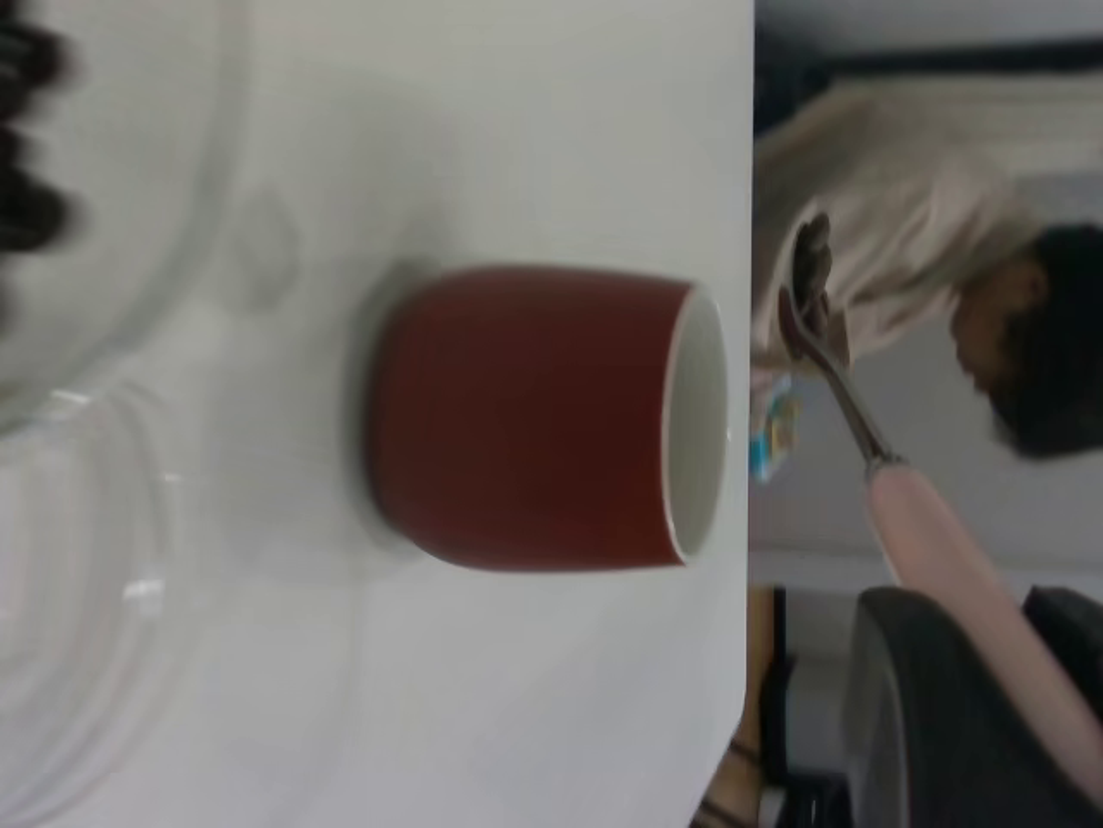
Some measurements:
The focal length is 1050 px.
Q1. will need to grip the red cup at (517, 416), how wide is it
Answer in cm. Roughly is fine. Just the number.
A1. 11

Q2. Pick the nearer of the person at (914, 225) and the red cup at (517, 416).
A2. red cup

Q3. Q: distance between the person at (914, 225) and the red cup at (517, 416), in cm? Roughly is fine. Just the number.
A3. 104

